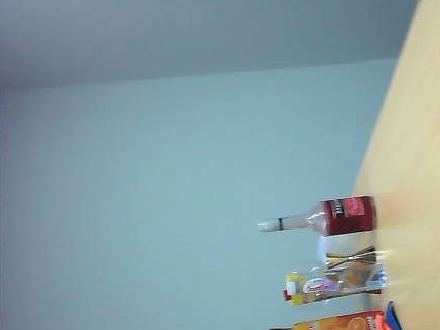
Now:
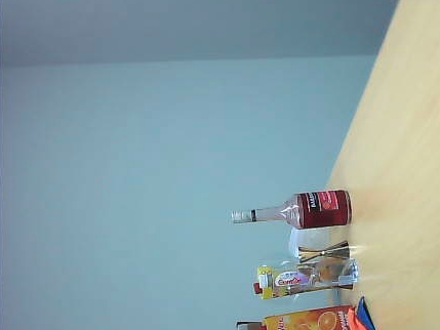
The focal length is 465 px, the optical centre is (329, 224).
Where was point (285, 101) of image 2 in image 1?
[312, 109]
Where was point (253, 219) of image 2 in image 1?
[280, 228]
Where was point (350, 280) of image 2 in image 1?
[377, 285]
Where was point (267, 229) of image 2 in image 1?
[297, 235]
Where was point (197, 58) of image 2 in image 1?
[226, 71]
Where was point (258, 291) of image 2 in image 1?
[288, 298]
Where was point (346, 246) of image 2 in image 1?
[372, 251]
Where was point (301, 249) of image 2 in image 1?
[328, 255]
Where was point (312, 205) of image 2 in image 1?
[338, 212]
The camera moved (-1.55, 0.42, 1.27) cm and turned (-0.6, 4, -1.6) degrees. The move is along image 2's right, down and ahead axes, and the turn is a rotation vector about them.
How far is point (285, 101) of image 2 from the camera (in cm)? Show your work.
Same point in image 1: (312, 109)
Lens distortion: small
Corrected for the turn = (312, 109) rotated by (0.6, -4, 1.6) degrees = (283, 102)
Parallax in x = 283 − 285 = -2 px, too small to triangulate
Depth ≈ 264.7 cm
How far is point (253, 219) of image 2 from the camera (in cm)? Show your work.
Same point in image 1: (280, 228)
Lens distortion: small
Corrected for the turn = (280, 228) rotated by (0.6, -4, 1.6) degrees = (247, 221)
Parallax in x = 247 − 253 = -6 px, too small to triangulate
Depth ≈ 113.3 cm
